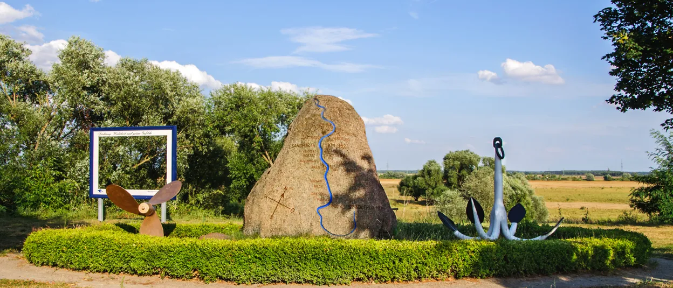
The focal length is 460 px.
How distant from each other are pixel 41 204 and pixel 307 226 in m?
17.0

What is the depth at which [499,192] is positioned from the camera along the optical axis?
10.6 metres

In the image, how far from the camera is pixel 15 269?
9.98 metres

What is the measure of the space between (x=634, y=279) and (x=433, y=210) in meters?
14.2

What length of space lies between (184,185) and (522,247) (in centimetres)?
2299

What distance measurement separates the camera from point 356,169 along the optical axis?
10.9 m

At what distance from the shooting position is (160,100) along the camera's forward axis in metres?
25.9

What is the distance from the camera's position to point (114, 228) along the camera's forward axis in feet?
41.1

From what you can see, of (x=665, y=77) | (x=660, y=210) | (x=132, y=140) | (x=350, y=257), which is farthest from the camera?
(x=132, y=140)

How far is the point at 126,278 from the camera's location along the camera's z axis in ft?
30.3

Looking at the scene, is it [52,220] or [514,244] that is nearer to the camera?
[514,244]

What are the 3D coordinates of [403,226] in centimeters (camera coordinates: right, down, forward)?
(195, 241, 1345)

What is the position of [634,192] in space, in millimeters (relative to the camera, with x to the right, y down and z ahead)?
(13822, 2247, 21422)

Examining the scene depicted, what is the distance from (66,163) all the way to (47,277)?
16.3 metres

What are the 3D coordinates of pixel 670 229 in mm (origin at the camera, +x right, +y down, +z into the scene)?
(13574, 3484, 18797)

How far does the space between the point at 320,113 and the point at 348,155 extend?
1367 mm

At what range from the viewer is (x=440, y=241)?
30.3ft

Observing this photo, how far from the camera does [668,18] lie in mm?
13438

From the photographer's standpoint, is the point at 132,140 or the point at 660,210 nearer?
the point at 660,210

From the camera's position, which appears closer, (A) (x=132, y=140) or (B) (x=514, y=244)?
(B) (x=514, y=244)

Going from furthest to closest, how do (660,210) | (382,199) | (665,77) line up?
(660,210) → (665,77) → (382,199)

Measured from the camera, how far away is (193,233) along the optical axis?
43.9ft

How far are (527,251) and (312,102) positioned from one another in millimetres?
6135
